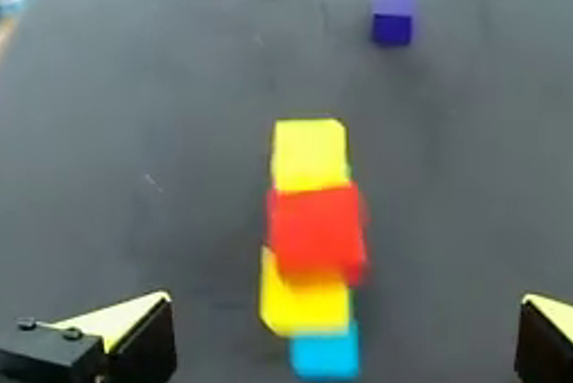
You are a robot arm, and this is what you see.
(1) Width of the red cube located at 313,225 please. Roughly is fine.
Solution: It measures about 0.03 m.
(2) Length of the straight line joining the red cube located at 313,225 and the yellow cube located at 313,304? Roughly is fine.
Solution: 0.04 m or so.
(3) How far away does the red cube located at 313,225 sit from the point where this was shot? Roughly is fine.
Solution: It's 0.16 m away.
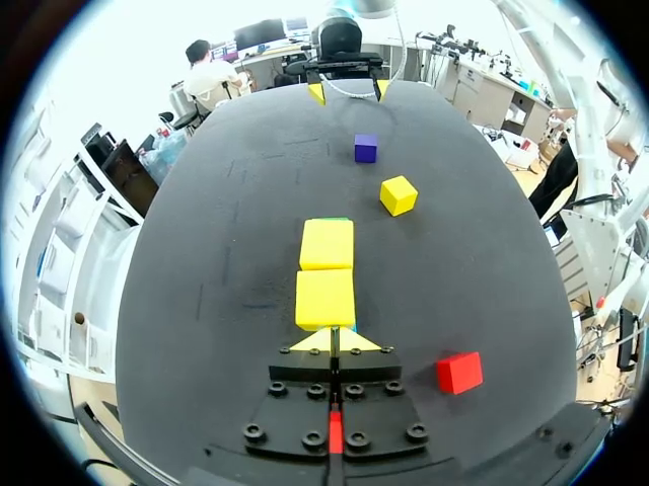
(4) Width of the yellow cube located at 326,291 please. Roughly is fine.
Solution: It measures about 0.03 m.
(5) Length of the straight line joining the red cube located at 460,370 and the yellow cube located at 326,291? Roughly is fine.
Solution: 0.13 m or so.
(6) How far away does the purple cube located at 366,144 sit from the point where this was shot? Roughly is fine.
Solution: It's 0.26 m away.
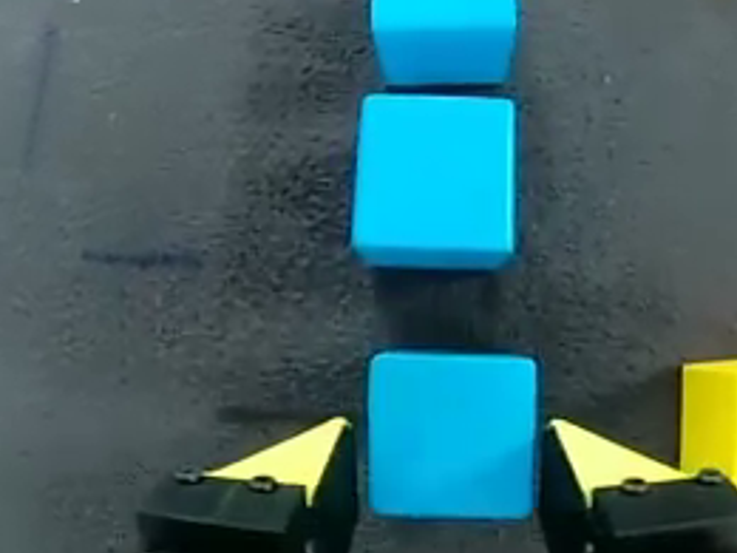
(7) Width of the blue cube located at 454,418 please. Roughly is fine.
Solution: It measures about 0.03 m.
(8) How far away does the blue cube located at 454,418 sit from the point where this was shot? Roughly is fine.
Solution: It's 0.10 m away.
